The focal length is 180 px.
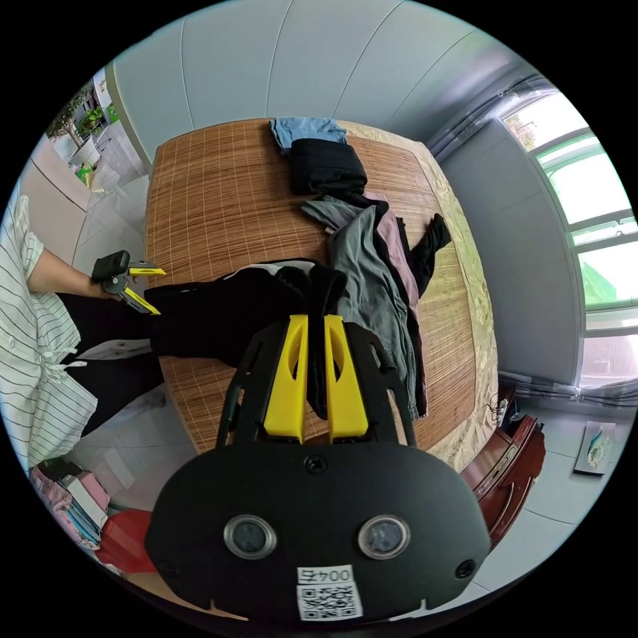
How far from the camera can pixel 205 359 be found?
19.05 inches

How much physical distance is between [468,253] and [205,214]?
138.7 centimetres

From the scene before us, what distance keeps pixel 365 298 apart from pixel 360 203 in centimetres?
37.1

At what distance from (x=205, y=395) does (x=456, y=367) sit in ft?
3.65

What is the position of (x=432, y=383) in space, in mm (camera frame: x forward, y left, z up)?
(733, -520, -276)

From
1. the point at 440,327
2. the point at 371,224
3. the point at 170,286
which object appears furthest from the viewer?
the point at 440,327

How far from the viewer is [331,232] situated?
0.60m

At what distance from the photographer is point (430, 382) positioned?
2.392 ft

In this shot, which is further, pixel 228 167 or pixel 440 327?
pixel 440 327

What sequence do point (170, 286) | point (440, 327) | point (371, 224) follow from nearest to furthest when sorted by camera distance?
point (170, 286) < point (371, 224) < point (440, 327)

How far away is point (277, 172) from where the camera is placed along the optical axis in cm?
56.9

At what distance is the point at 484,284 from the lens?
0.92 meters

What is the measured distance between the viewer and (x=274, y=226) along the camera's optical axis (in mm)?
562

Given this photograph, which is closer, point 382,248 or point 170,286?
point 170,286

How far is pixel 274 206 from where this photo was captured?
0.56m

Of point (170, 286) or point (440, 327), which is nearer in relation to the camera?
point (170, 286)

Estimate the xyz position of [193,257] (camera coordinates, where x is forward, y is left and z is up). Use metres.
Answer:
(0.487, 0.399, 0.207)

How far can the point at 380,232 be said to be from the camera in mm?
629

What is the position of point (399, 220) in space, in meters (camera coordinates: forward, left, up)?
(0.704, -0.358, 0.456)

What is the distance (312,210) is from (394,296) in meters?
0.41

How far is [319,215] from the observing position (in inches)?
22.72

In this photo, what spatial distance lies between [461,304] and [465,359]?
30.6 cm

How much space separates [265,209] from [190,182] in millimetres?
340
